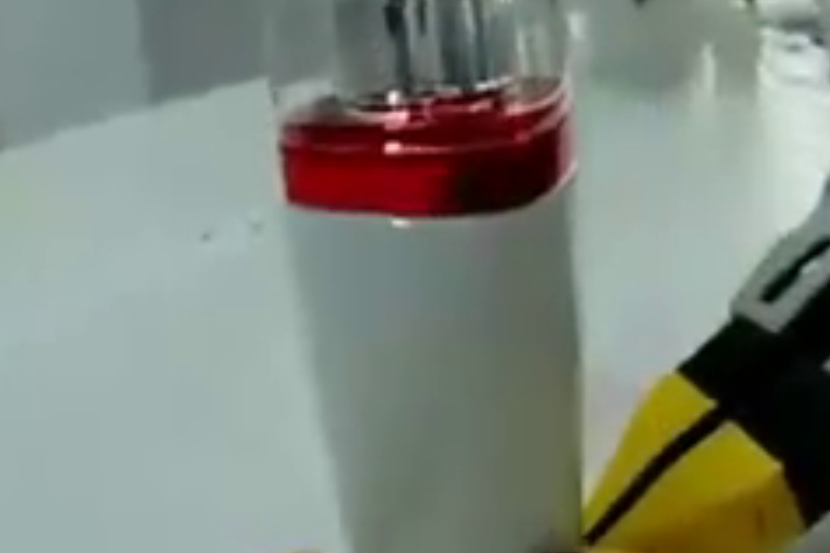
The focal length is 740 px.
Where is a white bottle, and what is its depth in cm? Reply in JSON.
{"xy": [418, 85], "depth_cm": 8.6}
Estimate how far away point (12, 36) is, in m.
2.258
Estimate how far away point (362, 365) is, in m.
0.099
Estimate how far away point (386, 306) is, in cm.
9.5
